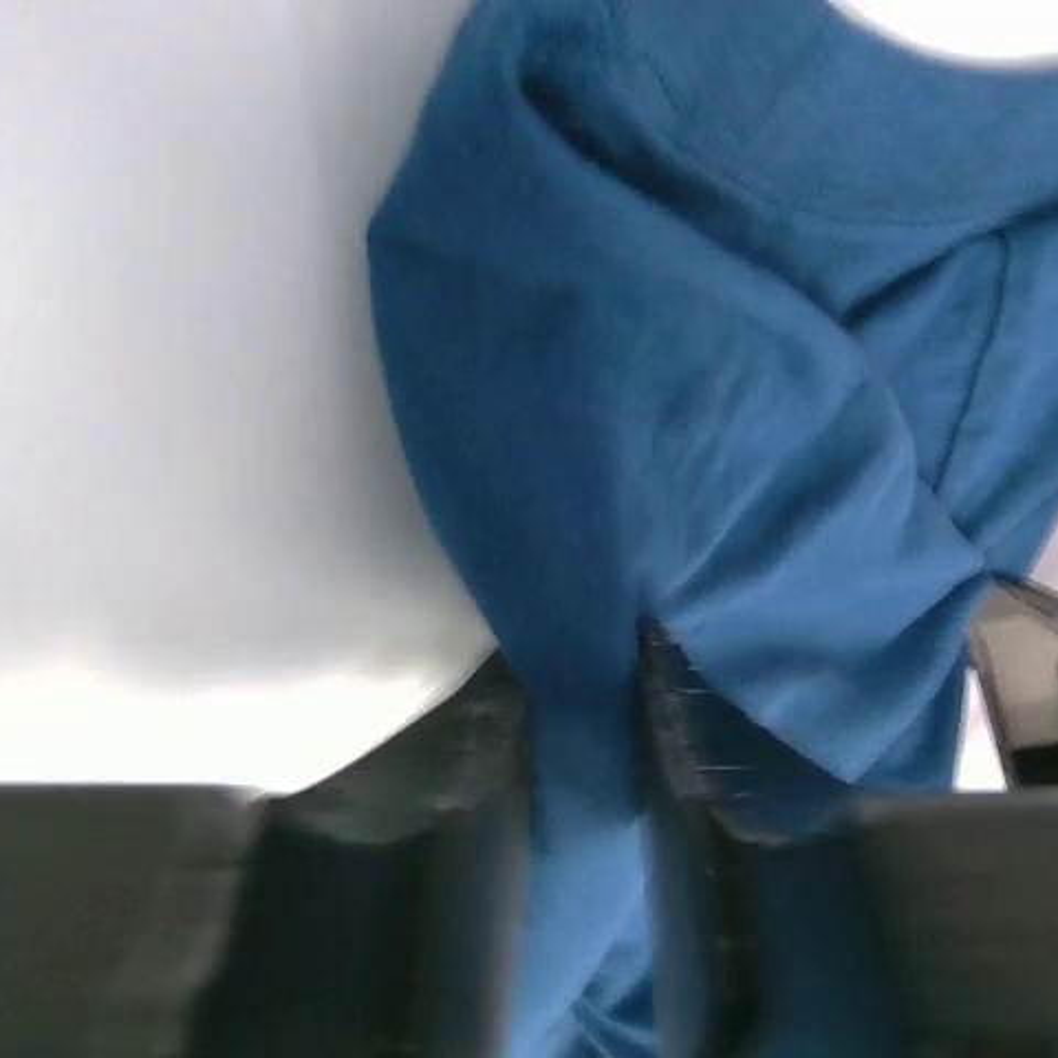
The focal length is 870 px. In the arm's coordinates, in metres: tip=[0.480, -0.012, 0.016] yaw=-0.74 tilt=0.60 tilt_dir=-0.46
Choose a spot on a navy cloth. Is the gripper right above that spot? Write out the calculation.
Navy cloth: at (774, 309)
Spot straight below the gripper: (571, 626)
Error right in the image ≈ 0.051 m
Error up in the image ≈ 0.039 m
Image right, in the arm's axes = (cos(yaw), sin(yaw)) = (cos(-0.74), sin(-0.74)) = (0.738, -0.674)
Image up, in the arm's axes = (-sin(yaw), cos(yaw)) = (0.674, 0.738)
Move = error right * image right + error up * image up = 0.051 * (0.738, -0.674) + 0.039 * (0.674, 0.738) = (0.064, -0.006) m
New position = tip + move = (0.480, -0.012) + (0.064, -0.006) = (0.544, -0.018) m
Length of the move = sqrt(0.064^2 + (-0.006)^2) = 0.064 m
Lined up (within 0.02 m)? 0.064 >= 0.02, so no
